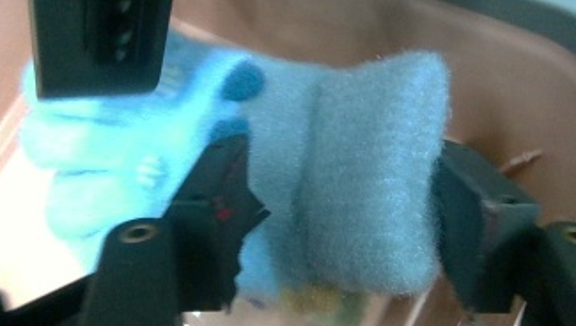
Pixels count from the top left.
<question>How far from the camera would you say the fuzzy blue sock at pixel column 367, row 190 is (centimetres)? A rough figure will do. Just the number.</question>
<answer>10</answer>
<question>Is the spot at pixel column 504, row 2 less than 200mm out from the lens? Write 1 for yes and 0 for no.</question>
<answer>1</answer>
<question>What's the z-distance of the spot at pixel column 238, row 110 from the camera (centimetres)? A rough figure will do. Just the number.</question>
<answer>12</answer>
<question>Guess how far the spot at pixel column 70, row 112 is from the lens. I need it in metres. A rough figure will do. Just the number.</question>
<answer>0.12</answer>
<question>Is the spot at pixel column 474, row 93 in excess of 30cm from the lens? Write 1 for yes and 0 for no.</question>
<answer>0</answer>
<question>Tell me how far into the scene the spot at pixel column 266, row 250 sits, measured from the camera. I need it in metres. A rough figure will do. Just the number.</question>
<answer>0.11</answer>
